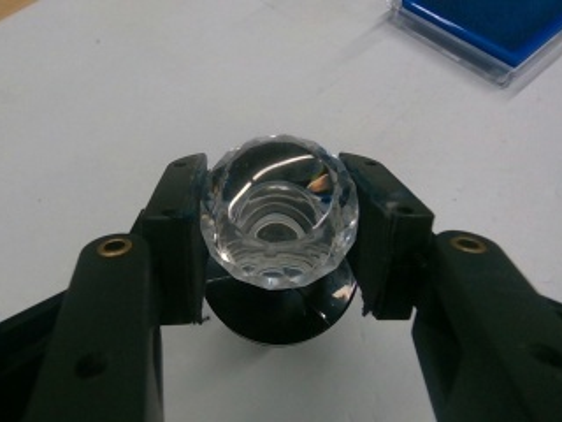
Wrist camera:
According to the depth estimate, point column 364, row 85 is 9.2 inches from the camera.
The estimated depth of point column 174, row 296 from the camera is 3.3 inches.
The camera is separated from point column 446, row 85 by 9.1 inches.
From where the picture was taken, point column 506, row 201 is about 7.6 inches away.
